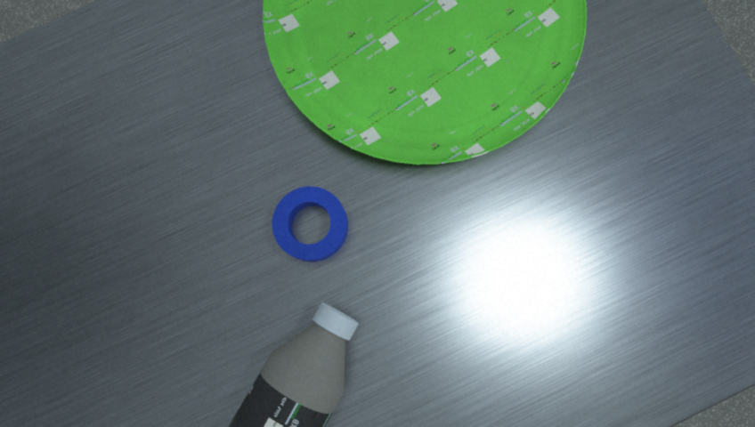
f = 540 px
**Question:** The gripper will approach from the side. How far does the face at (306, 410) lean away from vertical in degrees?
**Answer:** About 62 degrees

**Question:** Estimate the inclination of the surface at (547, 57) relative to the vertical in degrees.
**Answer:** About 75 degrees

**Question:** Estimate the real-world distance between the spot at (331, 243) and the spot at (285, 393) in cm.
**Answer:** About 11.1 centimetres

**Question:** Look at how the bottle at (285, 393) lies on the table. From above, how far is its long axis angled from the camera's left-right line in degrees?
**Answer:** About 61 degrees

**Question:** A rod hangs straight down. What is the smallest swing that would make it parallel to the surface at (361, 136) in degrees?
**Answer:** About 70 degrees

